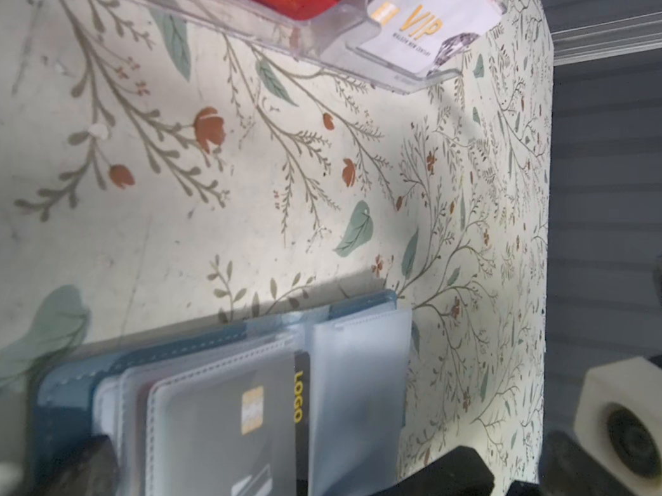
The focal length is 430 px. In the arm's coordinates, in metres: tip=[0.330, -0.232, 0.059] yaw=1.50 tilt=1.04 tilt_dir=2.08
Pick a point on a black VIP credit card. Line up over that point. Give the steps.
Black VIP credit card: at (229, 417)
Where the gripper would land: (216, 422)
Error right in the image ≈ 0.004 m
Error up in the image ≈ -0.001 m
Image right, in the arm's axes = (cos(yaw), sin(yaw)) = (cos(1.50), sin(1.50)) = (0.071, 0.997)
Image up, in the arm's axes = (-sin(yaw), cos(yaw)) = (-0.997, 0.071)
Move = error right × image right + error up × image up = 0.004 × (0.071, 0.997) + (-0.001) × (-0.997, 0.071) = (0.001, 0.004) m
Goal = tip + move = (0.330, -0.232) + (0.001, 0.004) = (0.331, -0.228) m
Distance to move = √(0.001² + 0.004²) = 0.004 m
Lined up to begin with (within 0.02 m)? 0.004 < 0.02, so yes
